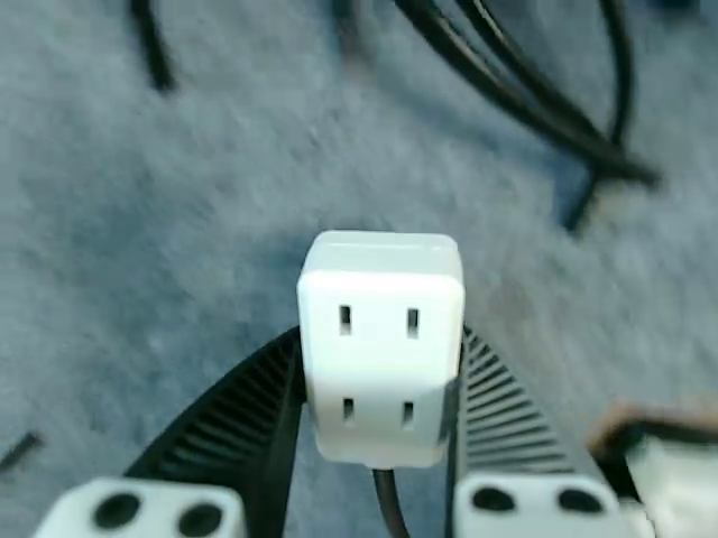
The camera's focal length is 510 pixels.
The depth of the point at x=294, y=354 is 11.7 cm.
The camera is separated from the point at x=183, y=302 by 16.3 cm.
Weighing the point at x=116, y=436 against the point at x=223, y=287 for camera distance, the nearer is the point at x=223, y=287.
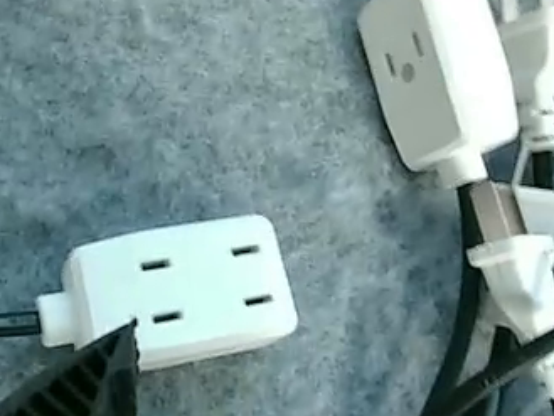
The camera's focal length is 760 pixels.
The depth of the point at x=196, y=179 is 20.6 cm.
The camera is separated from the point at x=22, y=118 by 21.0 cm.
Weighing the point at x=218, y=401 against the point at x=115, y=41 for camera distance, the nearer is the point at x=218, y=401.
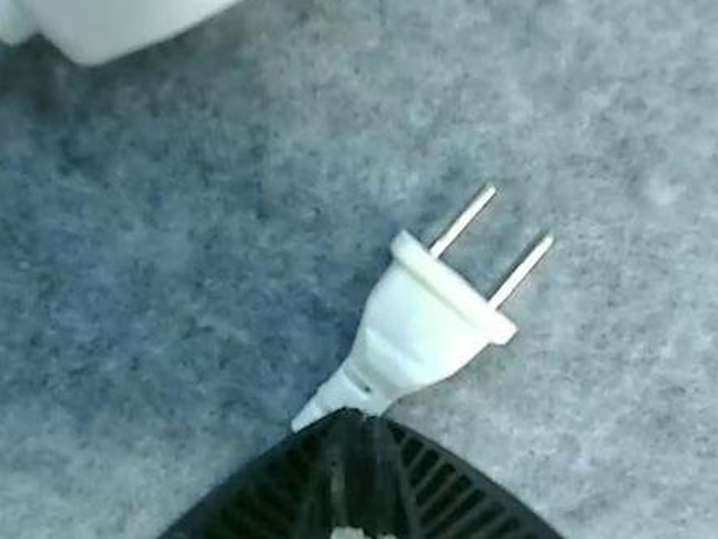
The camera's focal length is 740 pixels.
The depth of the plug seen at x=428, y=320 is 12.3 cm.
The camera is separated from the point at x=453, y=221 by 13.0 cm.
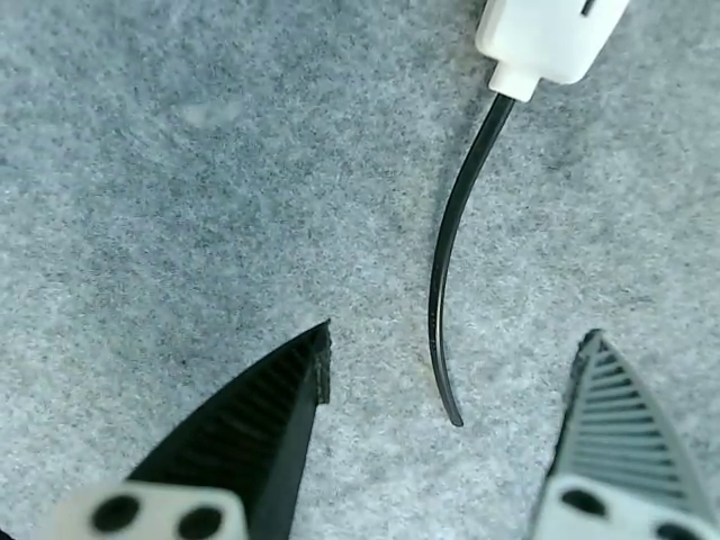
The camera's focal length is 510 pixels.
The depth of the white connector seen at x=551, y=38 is 16.9 cm.
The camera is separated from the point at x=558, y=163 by 20.0 cm.
